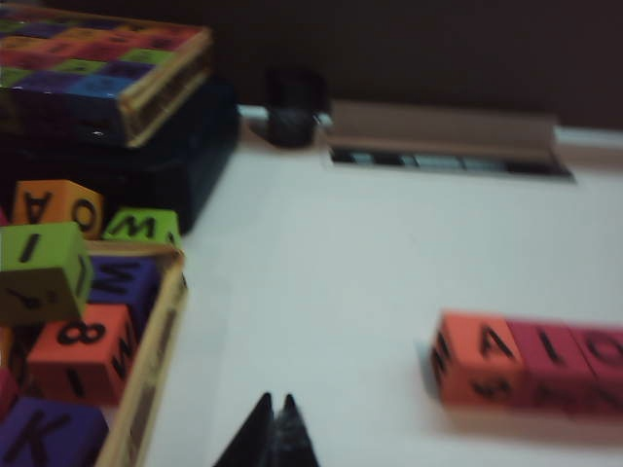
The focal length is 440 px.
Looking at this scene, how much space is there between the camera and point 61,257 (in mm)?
297

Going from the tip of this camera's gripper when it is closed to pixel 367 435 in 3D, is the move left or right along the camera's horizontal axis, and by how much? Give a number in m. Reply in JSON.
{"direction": "right", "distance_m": 0.044}

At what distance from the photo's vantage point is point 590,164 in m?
0.733

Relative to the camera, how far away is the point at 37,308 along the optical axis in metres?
0.304

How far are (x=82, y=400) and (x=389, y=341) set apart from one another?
0.246 meters

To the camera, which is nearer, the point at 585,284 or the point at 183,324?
the point at 183,324

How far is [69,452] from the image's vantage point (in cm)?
23.7

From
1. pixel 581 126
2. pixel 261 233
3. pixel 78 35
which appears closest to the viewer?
pixel 261 233

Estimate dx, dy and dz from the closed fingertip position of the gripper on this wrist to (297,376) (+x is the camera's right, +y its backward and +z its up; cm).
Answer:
(-0.9, -26.4, -7.7)

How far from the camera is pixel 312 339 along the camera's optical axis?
39.2 cm

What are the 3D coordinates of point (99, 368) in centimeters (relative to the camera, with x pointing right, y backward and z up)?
(-14.6, -29.5, -8.9)

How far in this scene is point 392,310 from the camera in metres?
0.428

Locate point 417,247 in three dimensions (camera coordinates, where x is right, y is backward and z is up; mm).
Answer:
(113, -513, -15)

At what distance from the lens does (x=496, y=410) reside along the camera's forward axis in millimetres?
347

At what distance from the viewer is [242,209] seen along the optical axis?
544mm

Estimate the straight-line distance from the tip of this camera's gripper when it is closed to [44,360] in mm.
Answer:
261

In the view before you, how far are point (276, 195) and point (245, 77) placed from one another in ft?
0.733

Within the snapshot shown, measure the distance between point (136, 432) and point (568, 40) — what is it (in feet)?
2.433

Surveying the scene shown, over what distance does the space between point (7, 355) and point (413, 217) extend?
0.436 meters

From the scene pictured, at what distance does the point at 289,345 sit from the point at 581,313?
0.299 meters

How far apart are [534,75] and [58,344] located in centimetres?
71.7

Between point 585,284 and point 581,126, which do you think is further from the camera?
point 581,126

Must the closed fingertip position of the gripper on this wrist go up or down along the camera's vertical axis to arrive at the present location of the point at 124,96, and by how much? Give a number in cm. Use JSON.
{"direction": "up", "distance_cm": 16.9}

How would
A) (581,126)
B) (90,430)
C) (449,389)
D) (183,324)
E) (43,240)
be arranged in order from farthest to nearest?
(581,126) > (183,324) > (449,389) > (43,240) > (90,430)

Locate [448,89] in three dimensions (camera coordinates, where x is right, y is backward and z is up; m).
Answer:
(0.202, -0.699, 0.230)

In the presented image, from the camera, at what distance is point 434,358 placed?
377mm

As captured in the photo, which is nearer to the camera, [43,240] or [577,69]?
[43,240]
